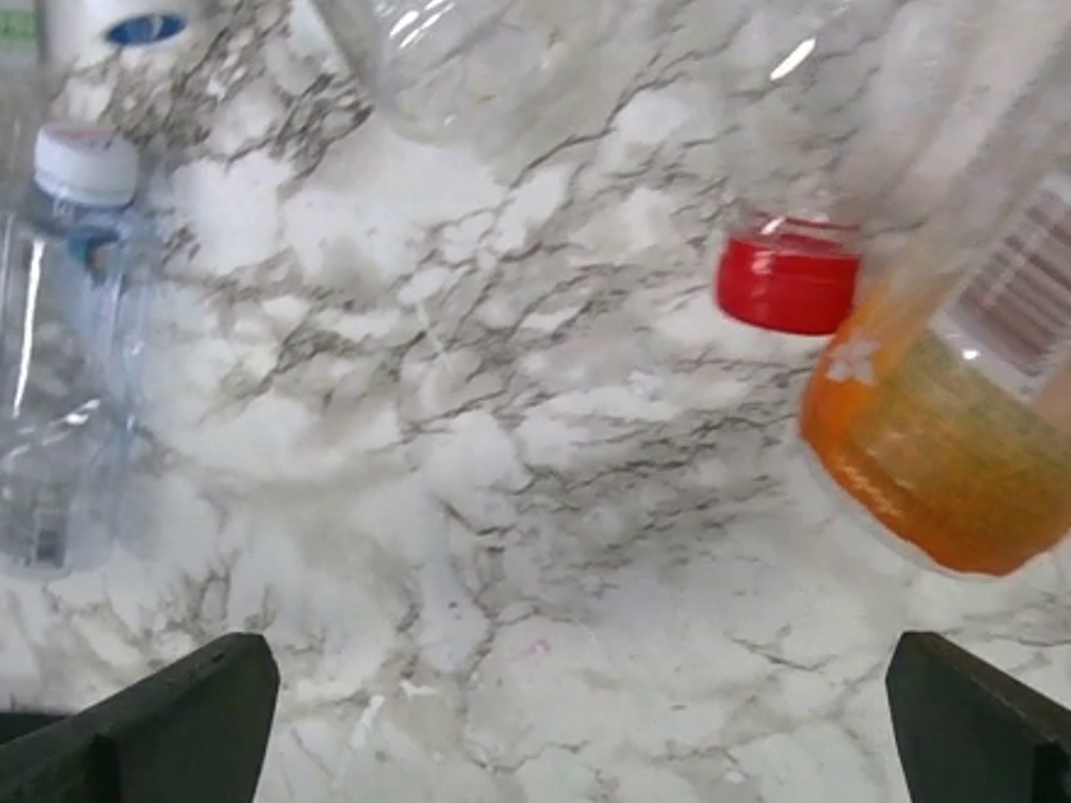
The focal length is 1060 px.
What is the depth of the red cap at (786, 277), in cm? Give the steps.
True size: about 2.5 cm
Edges: (779, 330), (795, 217)
Size in pixels = sqrt((795 - 779)^2 + (330 - 217)^2) = 114 px
Distance from the camera = focal length * true size / size in pixels = 1060 * 2.5 / 114 = 23.2 cm
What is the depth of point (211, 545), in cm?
43.6
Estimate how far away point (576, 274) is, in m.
0.308
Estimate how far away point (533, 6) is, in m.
0.286
